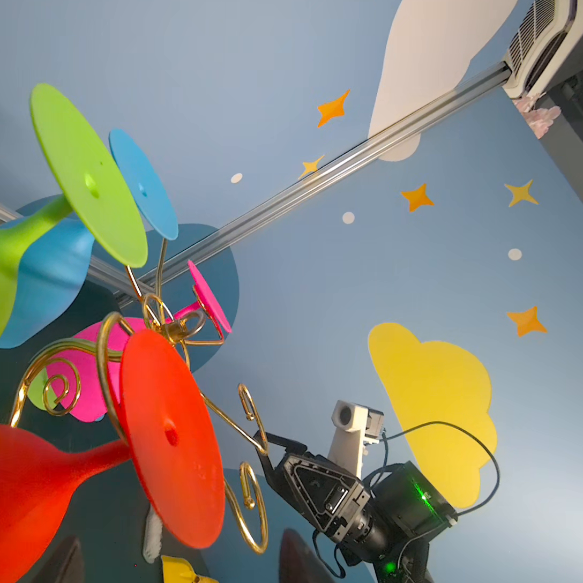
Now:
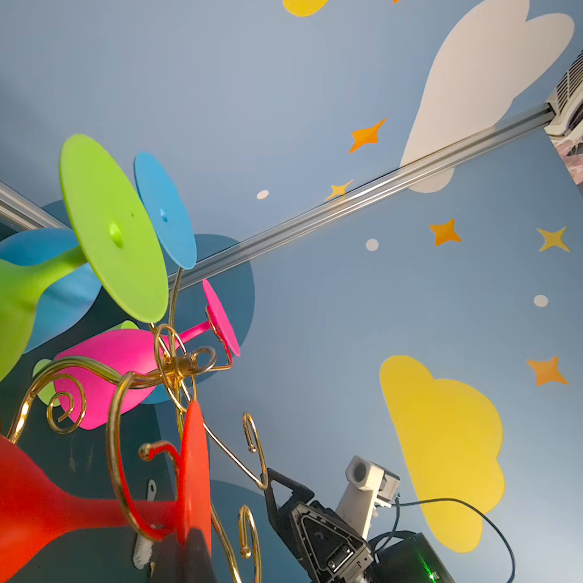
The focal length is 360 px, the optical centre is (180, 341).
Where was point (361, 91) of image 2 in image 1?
[323, 65]
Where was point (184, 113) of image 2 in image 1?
[152, 103]
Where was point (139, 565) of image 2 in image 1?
[150, 559]
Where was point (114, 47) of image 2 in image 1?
[76, 40]
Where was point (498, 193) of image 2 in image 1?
[464, 154]
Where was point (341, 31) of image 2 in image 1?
[298, 7]
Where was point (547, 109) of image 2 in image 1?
[504, 67]
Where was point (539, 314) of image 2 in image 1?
[514, 267]
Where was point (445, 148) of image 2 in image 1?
[410, 115]
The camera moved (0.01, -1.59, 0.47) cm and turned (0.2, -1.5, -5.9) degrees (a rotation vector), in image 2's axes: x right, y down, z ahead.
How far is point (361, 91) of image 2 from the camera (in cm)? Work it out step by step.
In image 1: (323, 65)
Lens distortion: small, but non-square pixels can throw off triangulation
Depth by eye ≈ 53.7 cm
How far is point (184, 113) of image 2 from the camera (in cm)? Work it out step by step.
In image 1: (152, 103)
Lens distortion: small, but non-square pixels can throw off triangulation
Depth by eye ≈ 49.8 cm
